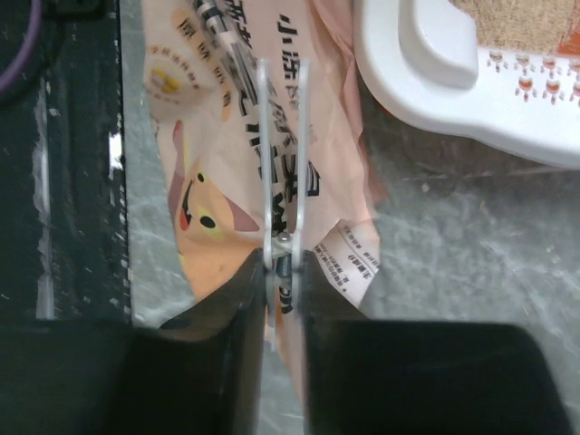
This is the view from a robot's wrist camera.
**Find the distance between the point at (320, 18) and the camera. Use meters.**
0.202m

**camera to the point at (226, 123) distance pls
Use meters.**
0.172m

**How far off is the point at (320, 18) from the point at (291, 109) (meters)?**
0.069m

